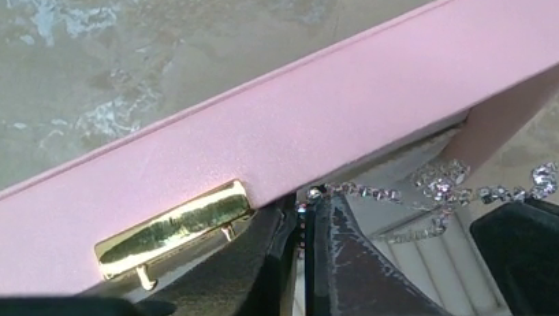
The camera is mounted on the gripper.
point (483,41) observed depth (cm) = 13.2
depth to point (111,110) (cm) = 37.0
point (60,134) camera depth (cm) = 36.8
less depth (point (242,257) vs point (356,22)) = point (242,257)
